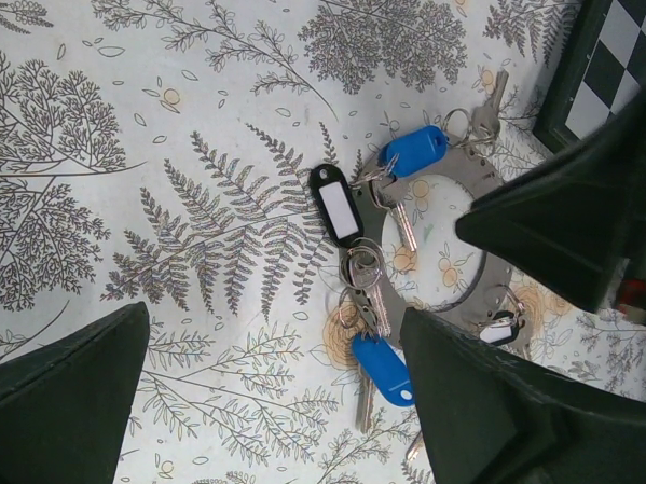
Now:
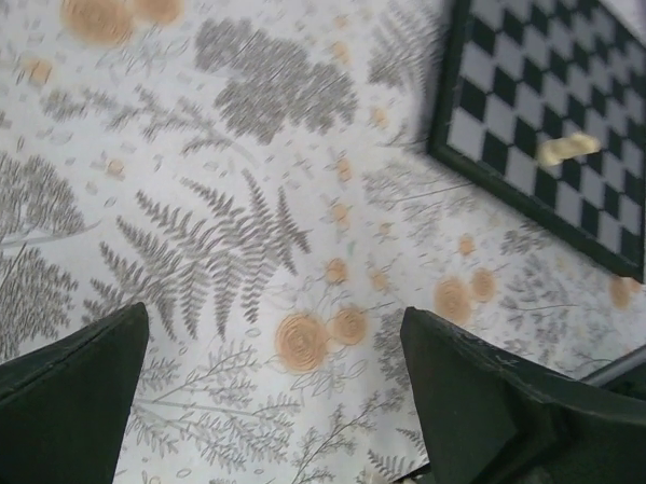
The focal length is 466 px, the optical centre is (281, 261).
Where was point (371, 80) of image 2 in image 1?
[487, 32]
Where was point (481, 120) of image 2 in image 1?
[606, 101]
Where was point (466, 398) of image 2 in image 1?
on the gripper
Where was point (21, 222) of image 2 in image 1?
[52, 150]
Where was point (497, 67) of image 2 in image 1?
[640, 36]
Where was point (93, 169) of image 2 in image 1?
[144, 96]
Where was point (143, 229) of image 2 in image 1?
[194, 177]
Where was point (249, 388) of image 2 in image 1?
[286, 377]
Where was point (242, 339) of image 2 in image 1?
[287, 321]
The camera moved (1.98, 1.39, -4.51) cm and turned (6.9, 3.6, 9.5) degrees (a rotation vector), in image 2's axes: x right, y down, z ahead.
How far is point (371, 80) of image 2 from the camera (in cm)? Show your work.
Match in image 1: (487, 32)
Lens distortion: small
With the camera's turn undone = (487, 32) rotated by (-6.9, -3.6, -9.5) degrees = (411, 76)
Shift in x = 411 - 371 = 40 px
Pixels from centre = 411 - 281 = 130 px
Depth = (focal length * move right - pixels from centre * move ahead) / shift = (466 * 1.98 - 130 * (-4.51)) / 40 = (922.68 - (-586.3)) / 40 = 1508.98 / 40 = 37.7 cm
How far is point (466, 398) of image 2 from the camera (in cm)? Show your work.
Match in image 1: it moves with the camera, so can't triangulate
Estimated depth ≈ 10.0 cm
